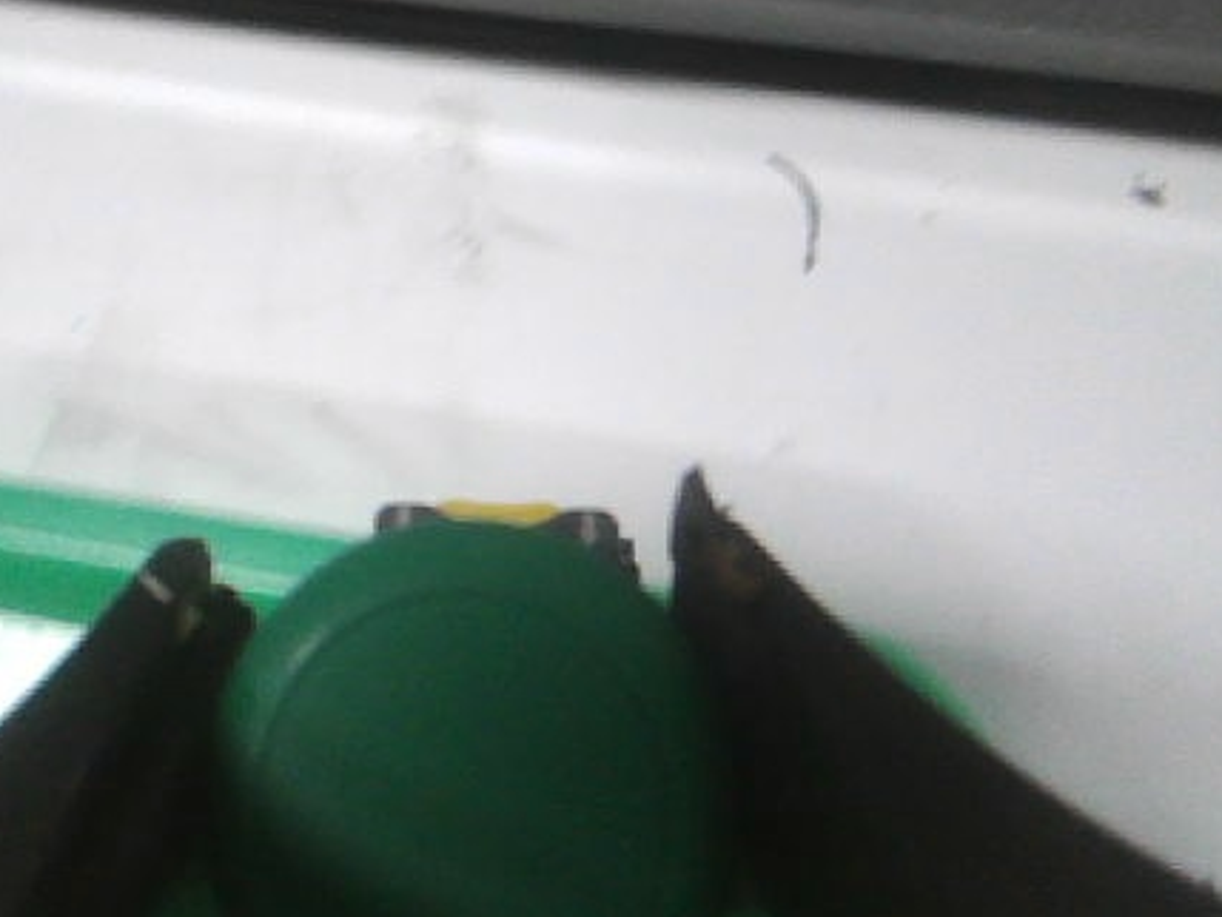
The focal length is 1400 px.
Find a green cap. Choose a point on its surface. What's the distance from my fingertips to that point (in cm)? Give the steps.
Where the fingertips would meet: at (463, 639), depth ≈ 11.7 cm
Green cap: at (471, 744), depth ≈ 9.5 cm
Ahead = object depth - fingertip depth = 9.5 - 11.7 = -2.2 cm
Right of the fingertips ≈ 0.0 cm
Down from the fingertips ≈ 0.1 cm
Straight-line distance = √(ahead² + right² + down²) = √((-2.2)² + 0.0² + 0.1²) = 2.2 cm
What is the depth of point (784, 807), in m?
0.084
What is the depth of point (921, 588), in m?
0.279
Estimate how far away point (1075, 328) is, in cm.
29.2
